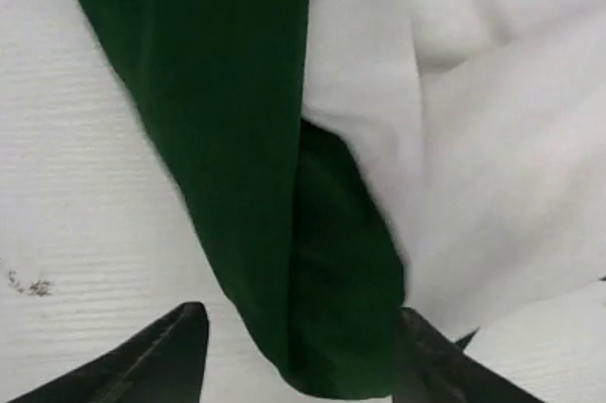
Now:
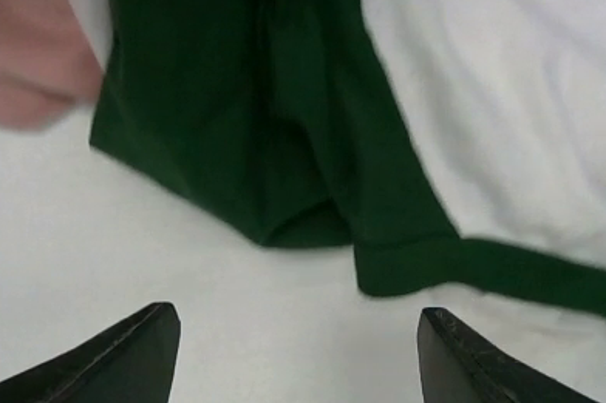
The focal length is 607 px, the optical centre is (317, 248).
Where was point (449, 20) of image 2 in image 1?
out of view
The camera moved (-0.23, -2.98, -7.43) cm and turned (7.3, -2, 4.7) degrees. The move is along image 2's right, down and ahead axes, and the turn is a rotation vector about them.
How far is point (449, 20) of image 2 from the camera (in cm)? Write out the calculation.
In image 1: out of view, so can't triangulate
Estimated depth ≈ 22.7 cm
